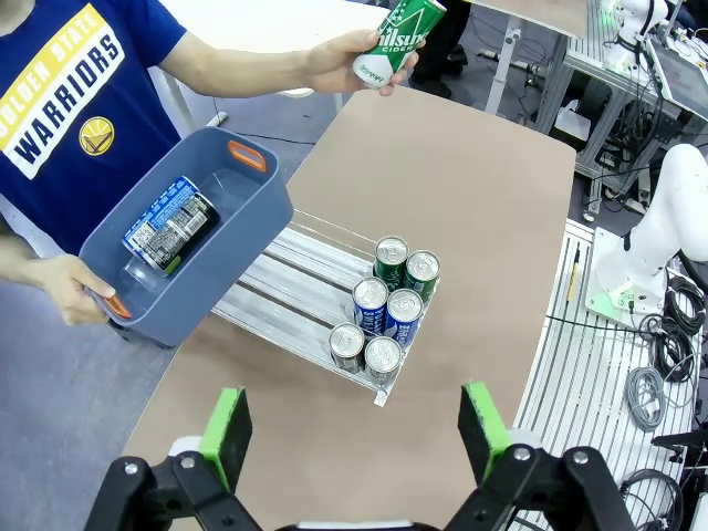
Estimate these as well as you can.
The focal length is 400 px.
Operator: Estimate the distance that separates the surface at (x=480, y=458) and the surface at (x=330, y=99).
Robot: about 2.43 metres
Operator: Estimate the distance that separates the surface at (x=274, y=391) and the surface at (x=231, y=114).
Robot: about 2.06 metres
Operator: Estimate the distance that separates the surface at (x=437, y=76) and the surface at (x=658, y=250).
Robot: about 1.88 metres
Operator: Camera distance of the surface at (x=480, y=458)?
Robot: about 0.11 metres
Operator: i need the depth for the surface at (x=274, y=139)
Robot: about 2.14 metres
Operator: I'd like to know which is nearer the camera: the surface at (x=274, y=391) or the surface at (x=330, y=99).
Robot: the surface at (x=274, y=391)
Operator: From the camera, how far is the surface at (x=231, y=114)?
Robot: about 2.24 metres
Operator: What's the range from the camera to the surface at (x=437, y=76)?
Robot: about 2.17 metres
